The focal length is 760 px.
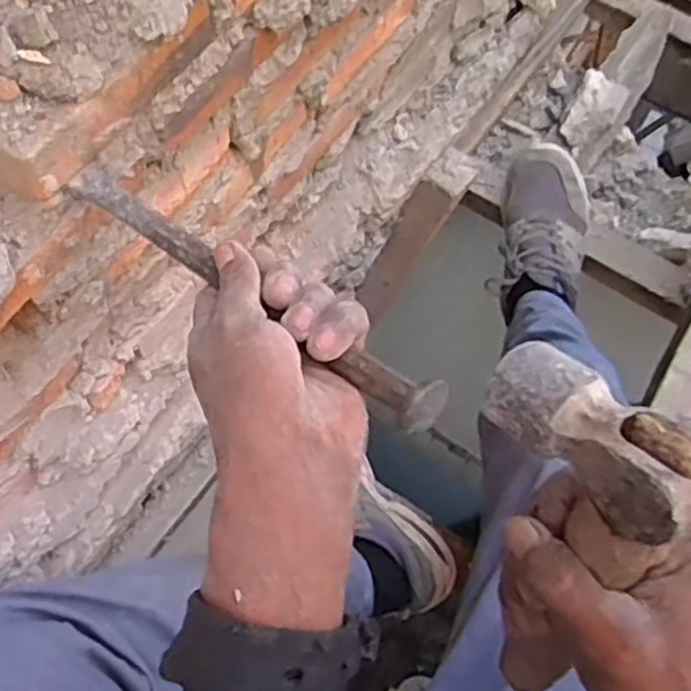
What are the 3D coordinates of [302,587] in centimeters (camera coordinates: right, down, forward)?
(-2.0, 10.0, 32.0)

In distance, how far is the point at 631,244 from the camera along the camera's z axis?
1103 mm

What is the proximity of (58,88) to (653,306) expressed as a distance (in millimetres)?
883

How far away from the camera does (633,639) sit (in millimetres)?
312

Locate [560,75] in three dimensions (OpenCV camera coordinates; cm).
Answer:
(33.9, -43.8, 123.8)

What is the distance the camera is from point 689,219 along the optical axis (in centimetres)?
116.3

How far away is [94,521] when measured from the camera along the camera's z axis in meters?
0.707

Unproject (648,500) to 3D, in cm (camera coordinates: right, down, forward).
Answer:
(10.1, 5.1, 27.1)

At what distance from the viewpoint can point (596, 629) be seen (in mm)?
312

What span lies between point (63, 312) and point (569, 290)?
26.49 inches

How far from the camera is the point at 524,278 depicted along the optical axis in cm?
99.9

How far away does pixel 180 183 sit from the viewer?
0.587 meters

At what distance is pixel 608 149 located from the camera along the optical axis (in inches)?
46.06

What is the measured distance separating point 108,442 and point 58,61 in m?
0.361

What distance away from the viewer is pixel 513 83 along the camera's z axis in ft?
3.784
